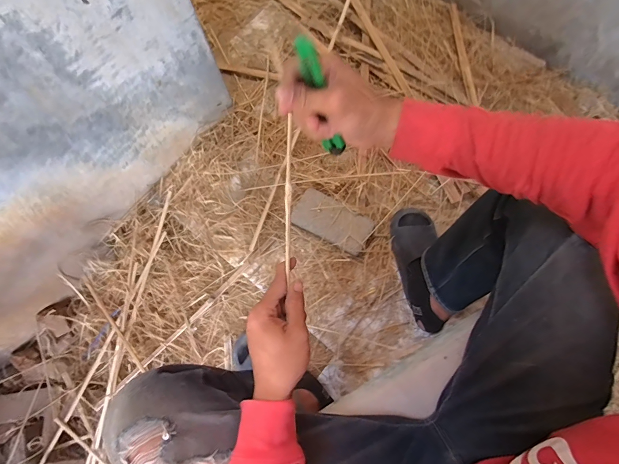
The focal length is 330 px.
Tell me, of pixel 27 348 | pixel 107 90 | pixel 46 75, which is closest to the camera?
pixel 46 75

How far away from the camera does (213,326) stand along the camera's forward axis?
0.88 metres

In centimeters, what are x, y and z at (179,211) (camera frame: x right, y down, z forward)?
(-36.8, -6.0, 93.2)

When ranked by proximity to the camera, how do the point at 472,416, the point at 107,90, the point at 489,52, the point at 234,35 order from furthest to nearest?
the point at 234,35 > the point at 489,52 > the point at 107,90 > the point at 472,416

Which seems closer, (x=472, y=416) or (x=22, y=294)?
(x=472, y=416)

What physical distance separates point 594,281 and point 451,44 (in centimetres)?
91.3

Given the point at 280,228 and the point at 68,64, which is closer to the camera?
the point at 68,64

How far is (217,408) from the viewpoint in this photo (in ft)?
1.23

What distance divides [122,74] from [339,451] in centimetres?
76.7

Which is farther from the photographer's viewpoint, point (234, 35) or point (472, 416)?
point (234, 35)

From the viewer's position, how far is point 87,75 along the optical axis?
0.60 metres

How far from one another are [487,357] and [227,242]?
684 millimetres

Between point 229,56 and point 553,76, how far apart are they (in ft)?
3.37

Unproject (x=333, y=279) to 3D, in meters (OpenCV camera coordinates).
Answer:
(0.063, 0.124, 0.861)

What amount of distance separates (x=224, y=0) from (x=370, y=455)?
139.2cm

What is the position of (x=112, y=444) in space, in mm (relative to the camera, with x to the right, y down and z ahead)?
(-201, 218, 336)

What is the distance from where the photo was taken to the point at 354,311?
0.85 metres

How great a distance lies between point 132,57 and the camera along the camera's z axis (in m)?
0.65

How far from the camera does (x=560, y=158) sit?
29.9cm

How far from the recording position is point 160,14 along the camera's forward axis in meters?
0.64

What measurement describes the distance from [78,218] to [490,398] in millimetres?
898

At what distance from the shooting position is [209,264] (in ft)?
2.99

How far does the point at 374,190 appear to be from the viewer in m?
0.89
